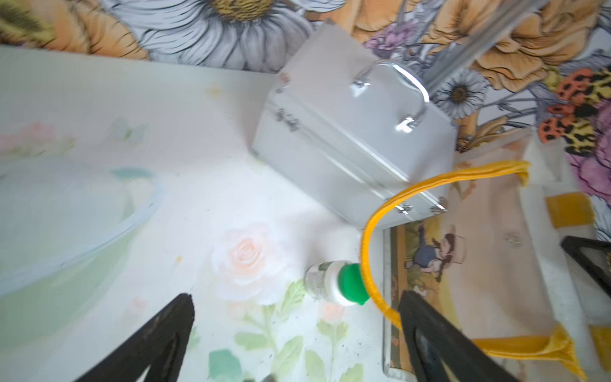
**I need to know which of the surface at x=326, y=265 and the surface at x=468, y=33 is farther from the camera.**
I think the surface at x=468, y=33.

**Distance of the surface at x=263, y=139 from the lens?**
Looks like 321 millimetres.

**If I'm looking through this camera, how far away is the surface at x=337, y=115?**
Its depth is about 251 millimetres.

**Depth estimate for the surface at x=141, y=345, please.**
I'd estimate 66 millimetres.

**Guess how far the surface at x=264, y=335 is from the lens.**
Somewhere near 285 millimetres.

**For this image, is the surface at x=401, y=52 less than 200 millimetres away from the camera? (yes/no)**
no

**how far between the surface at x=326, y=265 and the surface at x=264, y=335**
Around 120 millimetres, point to point.

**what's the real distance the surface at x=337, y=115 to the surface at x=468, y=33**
Best guess: 553 millimetres.

